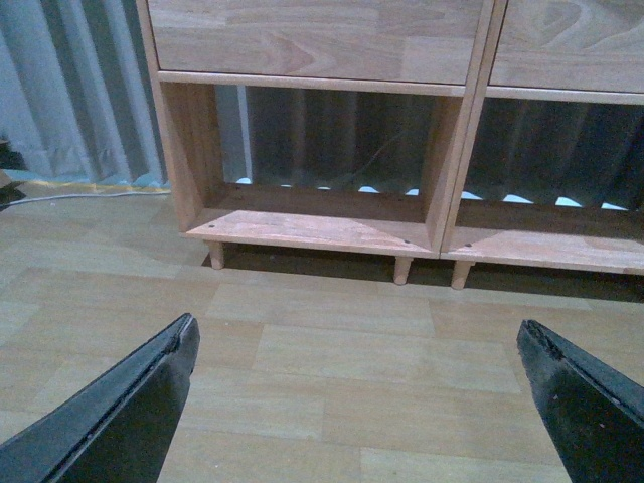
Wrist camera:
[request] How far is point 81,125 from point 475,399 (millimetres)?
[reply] 1229mm.
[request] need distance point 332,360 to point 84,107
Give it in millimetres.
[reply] 1000mm.
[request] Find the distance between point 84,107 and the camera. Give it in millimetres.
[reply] 1133mm.
